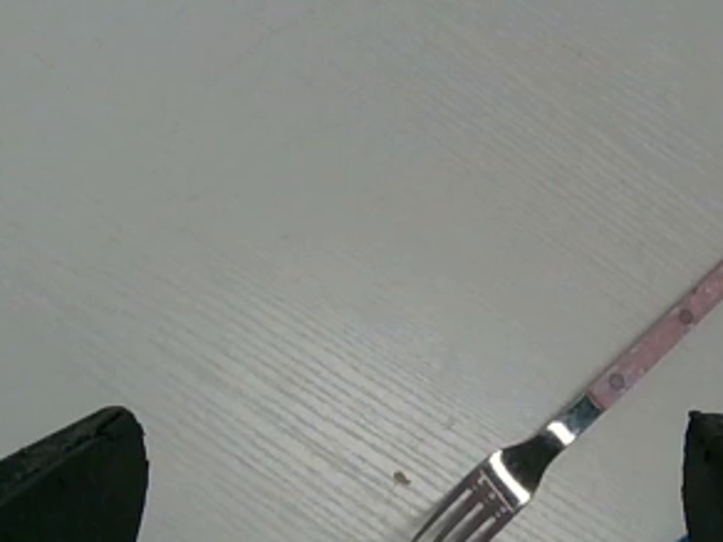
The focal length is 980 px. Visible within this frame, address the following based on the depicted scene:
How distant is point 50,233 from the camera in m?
0.381

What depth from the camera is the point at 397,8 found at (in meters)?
0.440

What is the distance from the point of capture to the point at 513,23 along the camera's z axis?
449 mm

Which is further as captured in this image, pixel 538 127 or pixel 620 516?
pixel 538 127

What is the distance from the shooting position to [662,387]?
405 mm

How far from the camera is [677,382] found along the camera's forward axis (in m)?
0.407

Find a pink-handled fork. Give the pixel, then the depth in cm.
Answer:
(600,402), 39.7 cm

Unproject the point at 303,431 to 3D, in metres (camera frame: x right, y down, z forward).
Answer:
(-0.022, 0.062, 0.373)

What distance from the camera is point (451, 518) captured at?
1.220ft

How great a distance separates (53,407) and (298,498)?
95 mm

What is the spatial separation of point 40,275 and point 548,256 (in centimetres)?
20.4

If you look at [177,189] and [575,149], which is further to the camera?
[575,149]

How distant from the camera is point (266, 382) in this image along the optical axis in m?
0.377

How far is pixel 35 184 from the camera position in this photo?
38.6cm

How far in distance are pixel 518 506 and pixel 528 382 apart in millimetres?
51

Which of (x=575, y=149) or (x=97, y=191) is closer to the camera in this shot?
(x=97, y=191)

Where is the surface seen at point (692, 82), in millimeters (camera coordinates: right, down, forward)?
(158, -90, 458)

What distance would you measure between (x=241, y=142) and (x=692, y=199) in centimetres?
20.3
